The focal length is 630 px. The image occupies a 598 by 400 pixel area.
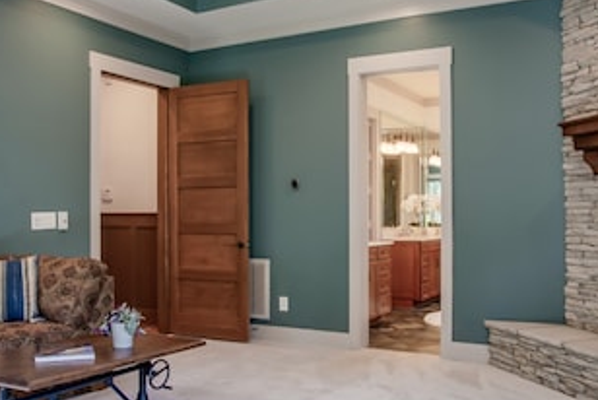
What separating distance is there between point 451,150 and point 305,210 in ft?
4.53

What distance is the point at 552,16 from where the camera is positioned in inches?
174

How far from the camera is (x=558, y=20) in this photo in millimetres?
4407

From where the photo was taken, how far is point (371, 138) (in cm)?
780

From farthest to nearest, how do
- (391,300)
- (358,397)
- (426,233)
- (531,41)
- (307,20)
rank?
(426,233)
(391,300)
(307,20)
(531,41)
(358,397)

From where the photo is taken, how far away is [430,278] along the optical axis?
26.0 ft

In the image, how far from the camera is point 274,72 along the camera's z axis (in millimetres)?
5629

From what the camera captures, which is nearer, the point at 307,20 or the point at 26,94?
the point at 26,94

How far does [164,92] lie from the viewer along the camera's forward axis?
583 centimetres

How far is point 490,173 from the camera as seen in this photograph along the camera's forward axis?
4618 millimetres

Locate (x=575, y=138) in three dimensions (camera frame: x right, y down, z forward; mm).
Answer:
(1801, -395, 3978)

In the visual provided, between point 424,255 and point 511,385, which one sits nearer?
point 511,385

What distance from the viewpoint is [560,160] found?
171 inches

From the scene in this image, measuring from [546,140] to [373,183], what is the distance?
3605 mm

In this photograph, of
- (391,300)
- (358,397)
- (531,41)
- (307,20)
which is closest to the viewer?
(358,397)

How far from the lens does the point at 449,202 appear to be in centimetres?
474

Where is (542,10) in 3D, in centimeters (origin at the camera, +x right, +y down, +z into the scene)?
(177, -137, 447)

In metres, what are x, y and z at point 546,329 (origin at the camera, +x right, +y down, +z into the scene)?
(1.68, 0.88, 4.13)

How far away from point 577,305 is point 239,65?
11.6ft

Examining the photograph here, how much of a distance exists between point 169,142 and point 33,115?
140cm

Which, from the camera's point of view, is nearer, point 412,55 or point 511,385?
point 511,385

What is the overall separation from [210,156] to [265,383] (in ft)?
7.39

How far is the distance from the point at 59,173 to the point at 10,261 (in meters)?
0.96
